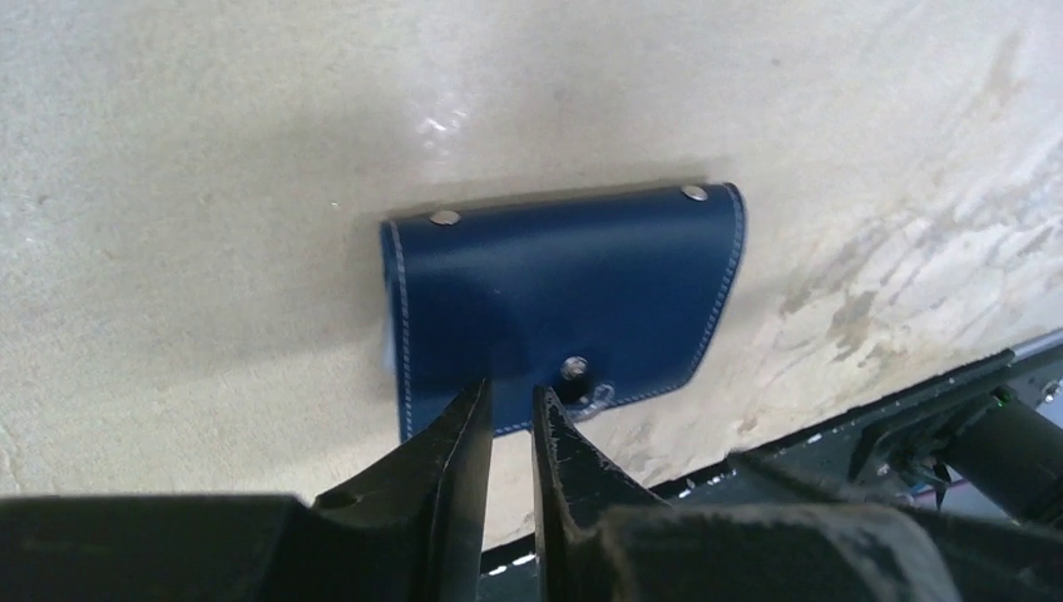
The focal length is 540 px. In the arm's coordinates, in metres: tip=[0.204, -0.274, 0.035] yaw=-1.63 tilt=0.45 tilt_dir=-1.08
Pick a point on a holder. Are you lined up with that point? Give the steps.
Holder: pixel (564, 295)
Spot straight below the gripper: (500, 374)
Error right in the image ≈ 0.020 m
Error up in the image ≈ 0.022 m
Image right, in the arm's axes = (cos(yaw), sin(yaw)) = (cos(-1.63), sin(-1.63)) = (-0.059, -0.998)
Image up, in the arm's axes = (-sin(yaw), cos(yaw)) = (0.998, -0.059)
Move = error right × image right + error up × image up = 0.020 × (-0.059, -0.998) + 0.022 × (0.998, -0.059) = (0.021, -0.021) m
Goal = tip + move = (0.204, -0.274) + (0.021, -0.021) = (0.225, -0.295) m
Distance to move = √(0.021² + (-0.021)²) = 0.030 m
Lined up (within 0.02 m)? 0.030 ≥ 0.02, so no
